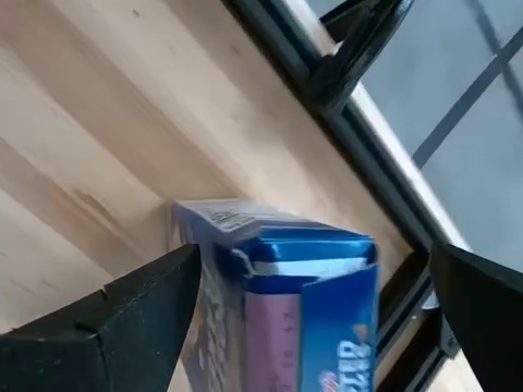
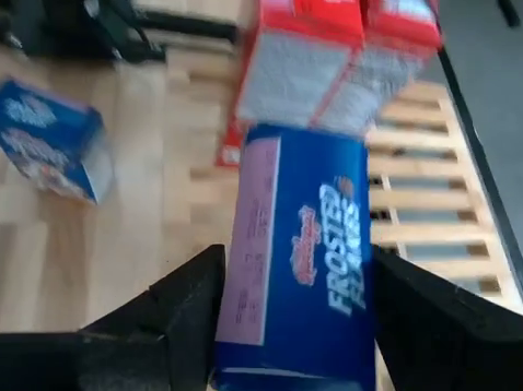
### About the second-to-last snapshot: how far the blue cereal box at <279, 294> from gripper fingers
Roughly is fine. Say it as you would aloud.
thirty millimetres

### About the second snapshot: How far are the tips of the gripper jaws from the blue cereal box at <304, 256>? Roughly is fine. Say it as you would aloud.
twenty-two millimetres

